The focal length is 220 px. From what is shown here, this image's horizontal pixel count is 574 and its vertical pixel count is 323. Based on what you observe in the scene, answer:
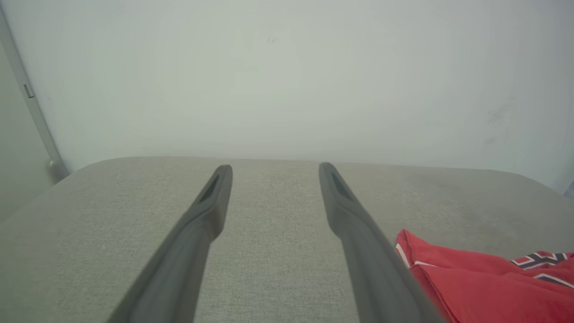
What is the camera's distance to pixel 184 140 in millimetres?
673

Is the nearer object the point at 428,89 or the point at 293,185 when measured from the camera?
the point at 293,185

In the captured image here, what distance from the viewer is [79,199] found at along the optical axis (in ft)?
1.140

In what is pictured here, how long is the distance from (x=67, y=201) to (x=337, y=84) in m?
0.633

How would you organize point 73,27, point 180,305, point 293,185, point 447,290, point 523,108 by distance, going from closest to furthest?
point 180,305 → point 447,290 → point 293,185 → point 73,27 → point 523,108

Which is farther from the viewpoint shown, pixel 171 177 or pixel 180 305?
pixel 171 177

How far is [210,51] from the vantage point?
565 millimetres

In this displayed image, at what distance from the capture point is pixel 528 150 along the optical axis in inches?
29.69

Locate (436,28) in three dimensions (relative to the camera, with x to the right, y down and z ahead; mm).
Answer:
(403, -335, 568)

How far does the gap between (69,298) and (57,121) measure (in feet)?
2.234

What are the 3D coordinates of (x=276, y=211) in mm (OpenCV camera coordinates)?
(-14, 88, 338)

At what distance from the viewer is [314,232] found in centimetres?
30.5

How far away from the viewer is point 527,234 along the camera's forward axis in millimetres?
326

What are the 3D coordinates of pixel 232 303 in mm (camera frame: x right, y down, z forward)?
(-53, 150, 217)

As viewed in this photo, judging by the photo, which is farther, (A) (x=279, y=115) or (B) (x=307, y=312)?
(A) (x=279, y=115)

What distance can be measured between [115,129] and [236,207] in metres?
0.557

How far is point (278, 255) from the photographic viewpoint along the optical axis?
0.879ft

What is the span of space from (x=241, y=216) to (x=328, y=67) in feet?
1.520

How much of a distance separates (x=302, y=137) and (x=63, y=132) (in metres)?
0.741

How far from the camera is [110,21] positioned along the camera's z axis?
522mm

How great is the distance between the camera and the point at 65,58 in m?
0.556

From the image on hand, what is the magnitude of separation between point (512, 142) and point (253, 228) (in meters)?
0.958

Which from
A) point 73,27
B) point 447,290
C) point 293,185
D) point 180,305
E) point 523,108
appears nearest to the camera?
point 180,305
